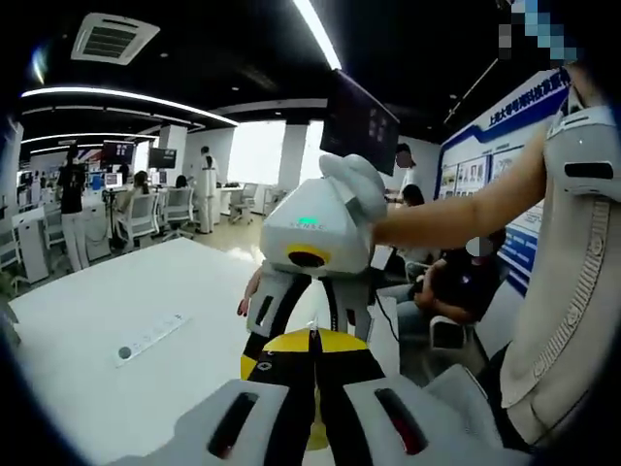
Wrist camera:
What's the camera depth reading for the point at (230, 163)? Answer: ~17.0 feet
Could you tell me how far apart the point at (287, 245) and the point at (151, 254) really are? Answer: ~3.3 feet
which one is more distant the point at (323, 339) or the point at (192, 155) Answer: The point at (192, 155)
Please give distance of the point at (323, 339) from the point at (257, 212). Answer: ~17.2 feet
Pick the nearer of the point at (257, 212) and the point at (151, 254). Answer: The point at (151, 254)
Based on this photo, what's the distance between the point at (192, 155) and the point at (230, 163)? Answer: ~5.4 feet
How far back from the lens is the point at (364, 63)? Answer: ~6.6 feet
